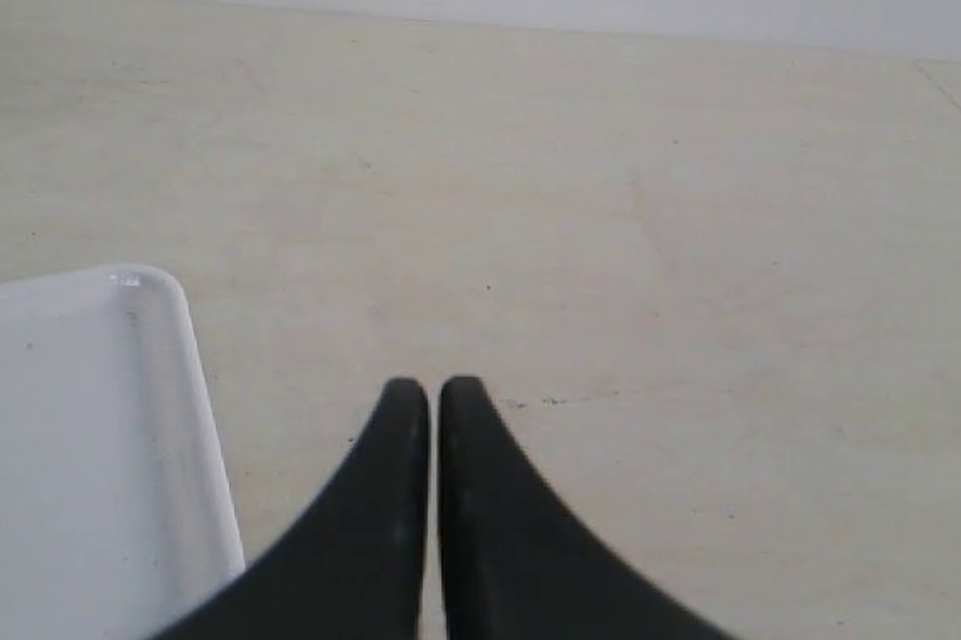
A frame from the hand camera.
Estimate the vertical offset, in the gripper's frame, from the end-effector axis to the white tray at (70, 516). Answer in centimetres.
Shift 13 centimetres down.

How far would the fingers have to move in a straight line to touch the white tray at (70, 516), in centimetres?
23 centimetres in a straight line.

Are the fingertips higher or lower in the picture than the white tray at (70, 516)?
In the picture, the fingertips appear higher than the white tray at (70, 516).

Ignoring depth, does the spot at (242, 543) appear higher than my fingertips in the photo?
No.

